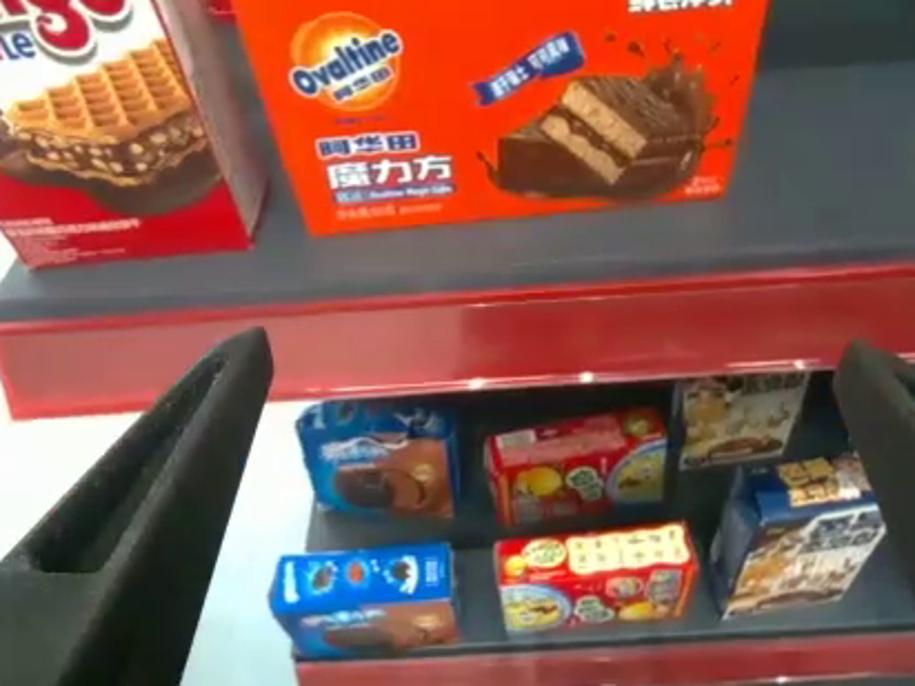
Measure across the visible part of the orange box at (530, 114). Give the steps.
True size ≈ 16.4 cm
Edges: (269, 114), (742, 114)
Size in pixels = 742 - 269 = 473 px
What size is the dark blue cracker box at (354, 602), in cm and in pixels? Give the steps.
True size ≈ 12.9 cm
Edges: (272, 609), (454, 594)
Size in pixels = sqrt((454 - 272)^2 + (609 - 594)^2) = 183 px
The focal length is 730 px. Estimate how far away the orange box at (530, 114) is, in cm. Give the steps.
Depth = focal length * true size / size in pixels = 730 * 16.4 / 473 = 25.3 cm
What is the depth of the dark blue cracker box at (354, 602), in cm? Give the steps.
Depth = focal length * true size / size in pixels = 730 * 12.9 / 183 = 51.5 cm
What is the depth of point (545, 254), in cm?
26.8
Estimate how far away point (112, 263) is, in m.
0.279
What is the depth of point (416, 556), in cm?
51.7
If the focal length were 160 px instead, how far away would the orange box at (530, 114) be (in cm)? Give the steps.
Depth = focal length * true size / size in pixels = 160 * 16.4 / 473 = 5.5 cm
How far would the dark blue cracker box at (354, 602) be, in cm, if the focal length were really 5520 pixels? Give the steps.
Depth = focal length * true size / size in pixels = 5520 * 12.9 / 183 = 389.1 cm
